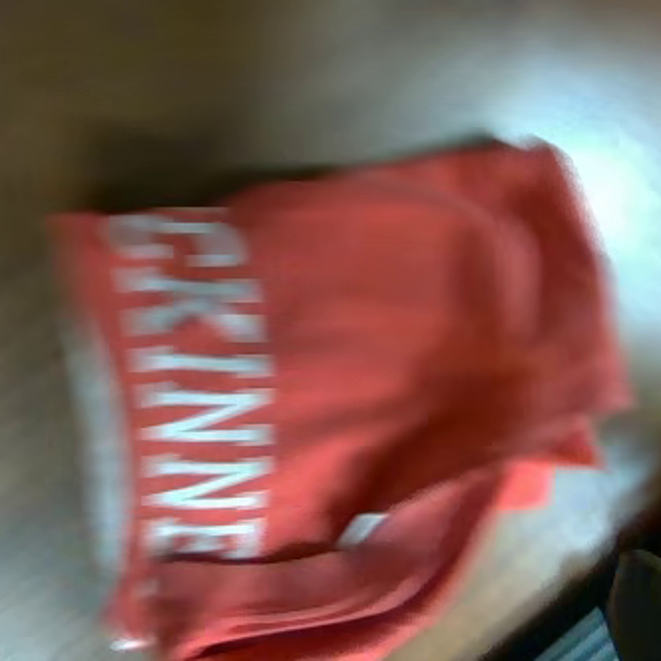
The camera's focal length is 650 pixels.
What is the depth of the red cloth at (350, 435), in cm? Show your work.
Physical size ≈ 20.1 cm
Endpoints: (132, 472), (627, 390)
Apparent size = √((627 − 132)² + (472 − 390)²) = 502 px
Distance = focal length × physical size ÷ apparent size = 650 × 20.1 ÷ 502 = 26.0 cm
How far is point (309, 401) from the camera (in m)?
0.24
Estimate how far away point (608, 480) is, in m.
0.40
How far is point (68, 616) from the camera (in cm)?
29.9
